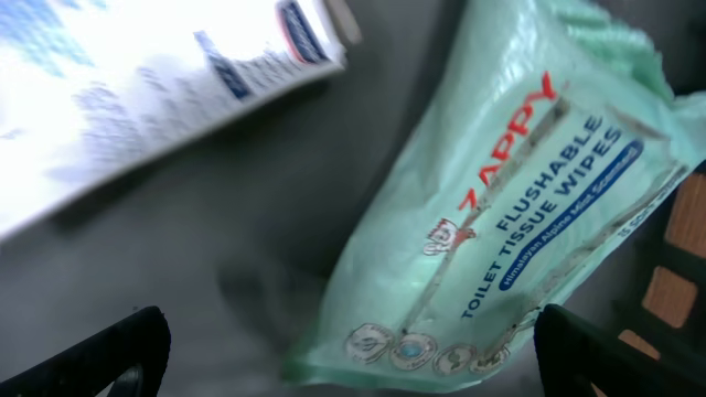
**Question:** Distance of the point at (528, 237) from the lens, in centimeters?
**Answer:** I'd estimate 9 cm.

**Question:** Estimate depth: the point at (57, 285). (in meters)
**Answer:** Around 0.11 m.

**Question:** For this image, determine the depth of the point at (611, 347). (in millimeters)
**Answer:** Maybe 73 mm.

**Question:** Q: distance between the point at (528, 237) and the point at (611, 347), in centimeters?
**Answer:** Looks like 3 cm.

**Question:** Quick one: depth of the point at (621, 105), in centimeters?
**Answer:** Looks like 8 cm.

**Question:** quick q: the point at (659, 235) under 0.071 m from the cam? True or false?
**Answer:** False.

